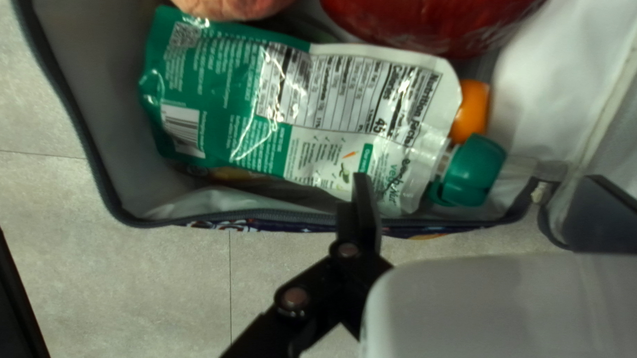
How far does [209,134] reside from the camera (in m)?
0.16

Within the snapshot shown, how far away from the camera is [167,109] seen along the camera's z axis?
0.15 meters

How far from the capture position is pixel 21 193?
0.25 m

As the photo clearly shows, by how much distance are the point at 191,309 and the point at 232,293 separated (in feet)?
0.14

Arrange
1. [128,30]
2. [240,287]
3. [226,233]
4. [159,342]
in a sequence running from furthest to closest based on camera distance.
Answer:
1. [159,342]
2. [240,287]
3. [226,233]
4. [128,30]

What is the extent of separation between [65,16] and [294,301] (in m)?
0.13

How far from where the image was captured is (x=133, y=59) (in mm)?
153

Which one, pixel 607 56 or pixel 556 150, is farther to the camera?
pixel 556 150

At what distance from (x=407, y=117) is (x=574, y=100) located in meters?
0.08

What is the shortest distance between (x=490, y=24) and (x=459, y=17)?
0.01 m

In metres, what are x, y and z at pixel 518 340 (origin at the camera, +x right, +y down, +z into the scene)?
(0.036, 0.030, 0.064)

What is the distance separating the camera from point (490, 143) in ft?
0.48

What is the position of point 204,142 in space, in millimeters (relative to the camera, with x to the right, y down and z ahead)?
(-51, -16, 161)

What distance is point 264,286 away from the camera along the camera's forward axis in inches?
11.48

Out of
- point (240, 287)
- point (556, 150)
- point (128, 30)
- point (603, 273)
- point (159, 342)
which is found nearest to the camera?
point (603, 273)

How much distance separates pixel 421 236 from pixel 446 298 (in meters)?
0.14

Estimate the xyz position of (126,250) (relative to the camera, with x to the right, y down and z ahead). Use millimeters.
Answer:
(-149, 56, 276)

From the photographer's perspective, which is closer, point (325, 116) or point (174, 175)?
point (325, 116)

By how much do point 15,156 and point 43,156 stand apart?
0.065 ft

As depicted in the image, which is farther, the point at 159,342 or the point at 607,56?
the point at 159,342

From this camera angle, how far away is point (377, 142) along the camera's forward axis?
16.2cm

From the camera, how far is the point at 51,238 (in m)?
0.27

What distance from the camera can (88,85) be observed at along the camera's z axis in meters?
0.13
